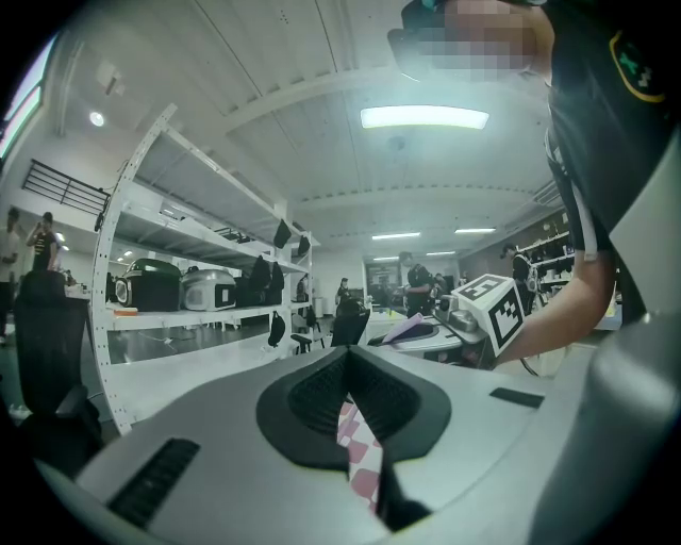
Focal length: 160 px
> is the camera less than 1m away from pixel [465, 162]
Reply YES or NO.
NO
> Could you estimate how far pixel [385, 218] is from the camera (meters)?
Around 3.703m
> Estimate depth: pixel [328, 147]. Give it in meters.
Around 1.719m
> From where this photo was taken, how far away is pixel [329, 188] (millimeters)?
Around 2593mm
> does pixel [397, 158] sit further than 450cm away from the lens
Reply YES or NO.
NO
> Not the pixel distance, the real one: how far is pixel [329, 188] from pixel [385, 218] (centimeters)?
Around 169.4cm
